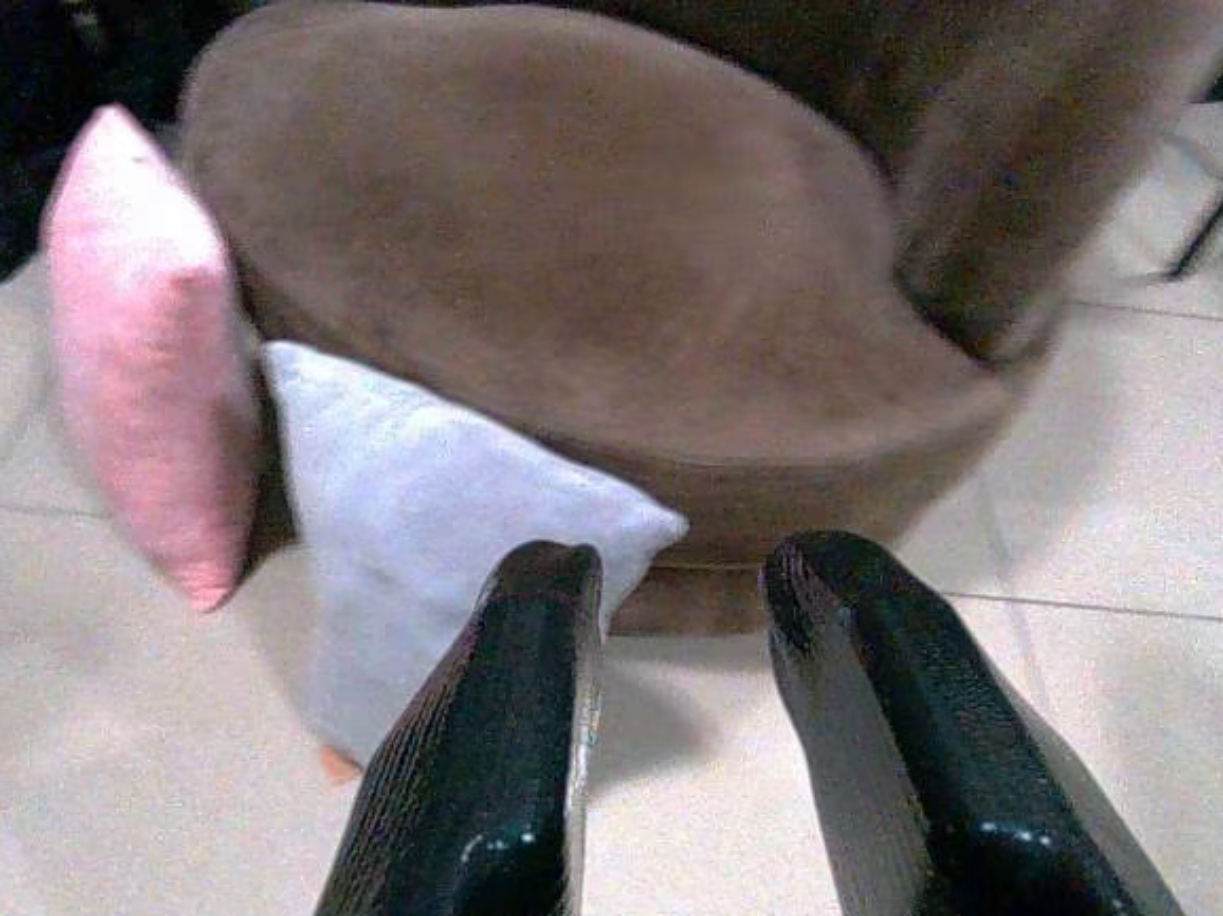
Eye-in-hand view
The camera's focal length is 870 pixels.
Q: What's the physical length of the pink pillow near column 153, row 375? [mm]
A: 458 mm
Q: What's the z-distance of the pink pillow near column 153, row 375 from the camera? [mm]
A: 667 mm
